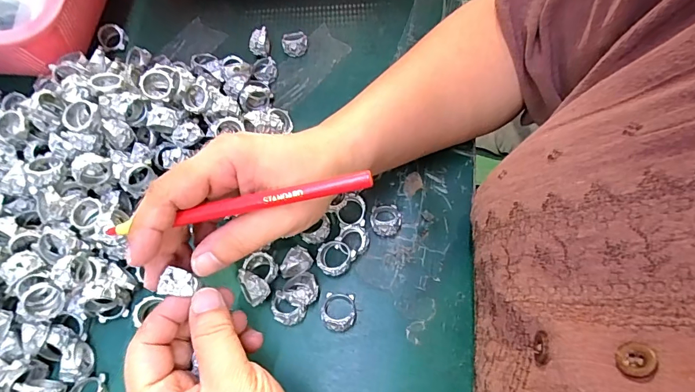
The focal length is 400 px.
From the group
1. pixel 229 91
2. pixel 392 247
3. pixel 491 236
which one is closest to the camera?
pixel 491 236

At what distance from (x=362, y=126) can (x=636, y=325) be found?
6.60 inches

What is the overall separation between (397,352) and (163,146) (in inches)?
9.24

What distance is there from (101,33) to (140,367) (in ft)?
1.091

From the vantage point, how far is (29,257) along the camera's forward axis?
264 millimetres

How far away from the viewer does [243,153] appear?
0.211m

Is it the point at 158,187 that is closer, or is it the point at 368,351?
the point at 158,187

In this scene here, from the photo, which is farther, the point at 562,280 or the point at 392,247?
the point at 392,247

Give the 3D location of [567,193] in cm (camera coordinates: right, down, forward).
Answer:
(10.0, -0.1, 18.5)

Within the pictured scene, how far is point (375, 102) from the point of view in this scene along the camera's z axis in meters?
0.262

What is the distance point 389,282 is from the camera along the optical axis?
0.955 feet

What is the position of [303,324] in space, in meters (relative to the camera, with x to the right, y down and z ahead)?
(-0.030, 0.089, 0.282)

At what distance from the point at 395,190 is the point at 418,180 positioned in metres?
0.020

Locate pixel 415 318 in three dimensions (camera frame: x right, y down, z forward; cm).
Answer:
(4.7, 8.5, 28.0)

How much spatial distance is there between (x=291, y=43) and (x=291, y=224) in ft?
0.703

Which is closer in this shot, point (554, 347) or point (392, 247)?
point (554, 347)

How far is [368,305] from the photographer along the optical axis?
11.24 inches

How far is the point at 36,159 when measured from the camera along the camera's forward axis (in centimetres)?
29.4

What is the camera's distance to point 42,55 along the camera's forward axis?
33.2cm

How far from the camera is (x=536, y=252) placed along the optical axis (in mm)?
192

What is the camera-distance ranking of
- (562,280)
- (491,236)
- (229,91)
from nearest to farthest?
(562,280) < (491,236) < (229,91)

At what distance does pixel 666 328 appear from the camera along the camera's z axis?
0.147 meters

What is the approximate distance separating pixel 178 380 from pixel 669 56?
0.886ft
